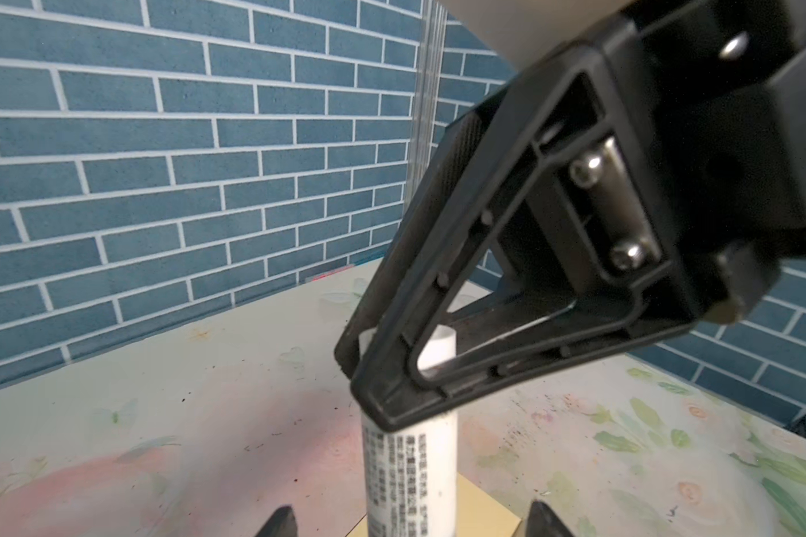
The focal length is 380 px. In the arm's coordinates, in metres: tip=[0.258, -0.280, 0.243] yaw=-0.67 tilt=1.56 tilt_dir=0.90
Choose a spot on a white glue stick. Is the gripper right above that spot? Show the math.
White glue stick: at (409, 457)
Spot straight below the gripper: (404, 520)
Error right in the image ≈ -0.001 m
Error up in the image ≈ 0.006 m
Image right, in the arm's axes = (cos(yaw), sin(yaw)) = (cos(-0.67), sin(-0.67)) = (0.784, -0.621)
Image up, in the arm's axes = (-sin(yaw), cos(yaw)) = (0.621, 0.784)
Move = error right × image right + error up × image up = -0.001 × (0.784, -0.621) + 0.006 × (0.621, 0.784) = (0.003, 0.005) m
Target = tip + move = (0.258, -0.280) + (0.003, 0.005) = (0.261, -0.275) m
Distance to move = √(0.003² + 0.005²) = 0.006 m
Lined up (within 0.02 m)? 0.006 < 0.02, so yes
